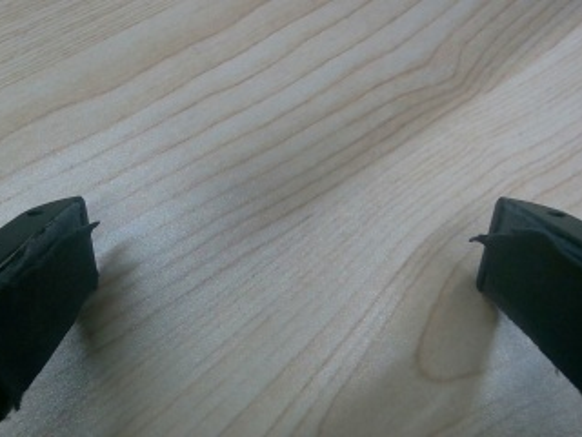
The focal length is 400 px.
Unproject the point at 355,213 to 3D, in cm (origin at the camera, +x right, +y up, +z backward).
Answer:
(1.7, 0.1, -11.0)

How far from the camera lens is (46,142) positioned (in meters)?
0.109

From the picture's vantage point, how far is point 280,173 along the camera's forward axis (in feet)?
0.368

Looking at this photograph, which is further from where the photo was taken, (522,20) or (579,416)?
(522,20)

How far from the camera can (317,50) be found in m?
0.129

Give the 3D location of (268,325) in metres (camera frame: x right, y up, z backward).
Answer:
(-0.006, -0.026, -0.097)

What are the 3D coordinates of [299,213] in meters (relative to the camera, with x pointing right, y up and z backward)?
(0.002, 0.001, -0.108)

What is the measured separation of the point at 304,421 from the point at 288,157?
0.068 metres

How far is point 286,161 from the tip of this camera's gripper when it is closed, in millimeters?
19

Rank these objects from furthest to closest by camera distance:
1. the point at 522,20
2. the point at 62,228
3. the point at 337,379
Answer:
the point at 522,20, the point at 337,379, the point at 62,228

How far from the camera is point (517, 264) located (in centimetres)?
8.1

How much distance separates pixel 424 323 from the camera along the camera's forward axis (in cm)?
10.1

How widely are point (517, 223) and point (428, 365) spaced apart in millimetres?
39

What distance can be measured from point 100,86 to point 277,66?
5.5 cm

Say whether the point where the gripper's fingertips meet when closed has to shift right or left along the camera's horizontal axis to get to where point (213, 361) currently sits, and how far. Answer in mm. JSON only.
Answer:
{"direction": "left", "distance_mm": 18}

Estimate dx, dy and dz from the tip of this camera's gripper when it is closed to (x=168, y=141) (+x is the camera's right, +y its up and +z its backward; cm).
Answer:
(-3.6, 2.5, -0.1)

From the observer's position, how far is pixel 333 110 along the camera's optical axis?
12.1 cm

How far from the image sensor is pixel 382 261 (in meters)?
0.106

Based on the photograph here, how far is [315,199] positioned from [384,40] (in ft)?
0.205

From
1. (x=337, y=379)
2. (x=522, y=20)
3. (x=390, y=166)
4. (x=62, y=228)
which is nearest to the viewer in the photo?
(x=62, y=228)

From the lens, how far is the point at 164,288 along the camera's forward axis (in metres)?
0.097

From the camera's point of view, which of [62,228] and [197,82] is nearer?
[62,228]

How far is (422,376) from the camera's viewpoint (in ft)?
0.315

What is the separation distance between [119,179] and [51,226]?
0.040m

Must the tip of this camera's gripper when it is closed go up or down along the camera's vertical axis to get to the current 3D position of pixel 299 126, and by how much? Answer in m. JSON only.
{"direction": "up", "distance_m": 0.029}

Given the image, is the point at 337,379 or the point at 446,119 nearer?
the point at 337,379

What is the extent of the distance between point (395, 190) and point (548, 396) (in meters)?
0.061
